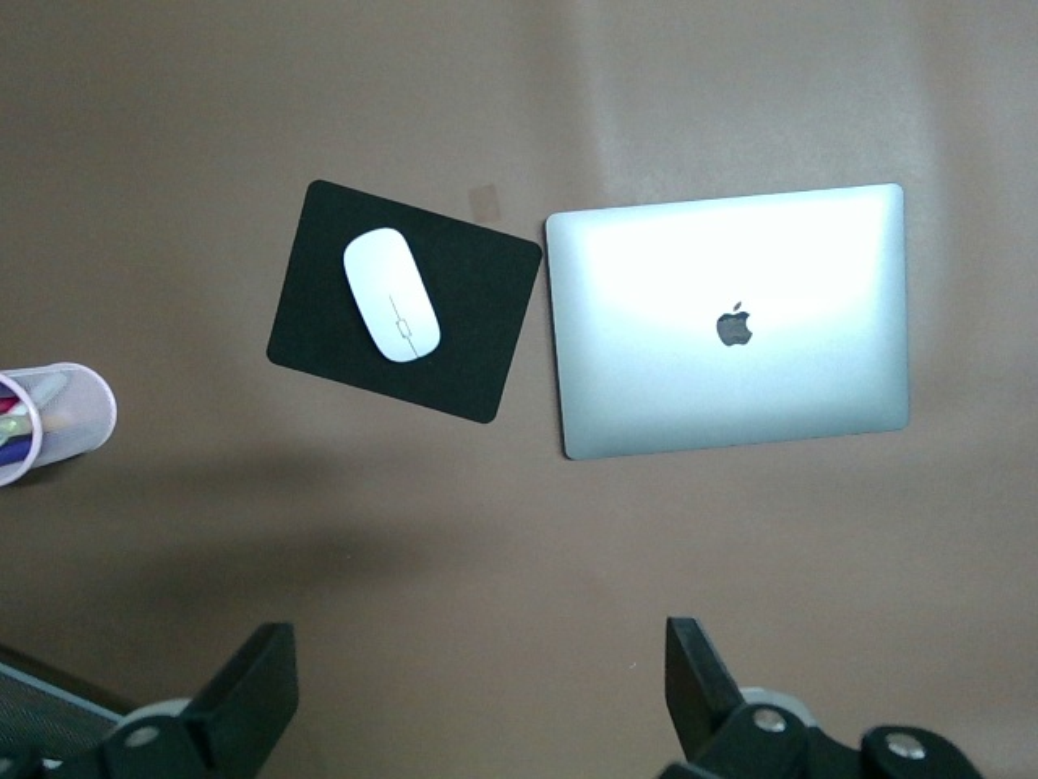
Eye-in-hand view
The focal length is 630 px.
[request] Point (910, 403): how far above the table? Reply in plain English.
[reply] It's 0 centimeters up.
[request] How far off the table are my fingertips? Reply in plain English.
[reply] The tips are 39 centimeters up.
